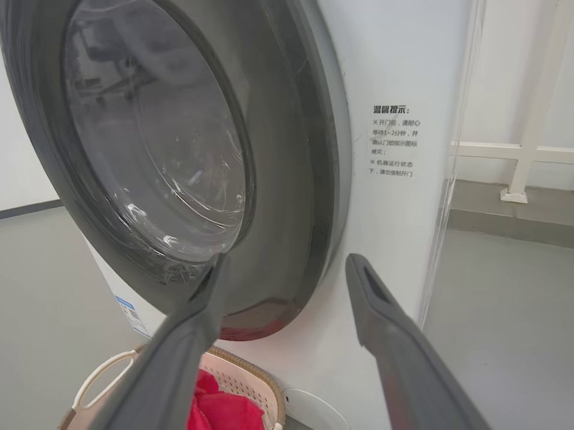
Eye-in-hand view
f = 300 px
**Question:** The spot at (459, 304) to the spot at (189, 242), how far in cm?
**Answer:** ~67.0 cm

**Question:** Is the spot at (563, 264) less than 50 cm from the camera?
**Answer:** No

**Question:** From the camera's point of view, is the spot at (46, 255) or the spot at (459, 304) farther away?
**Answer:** The spot at (46, 255)

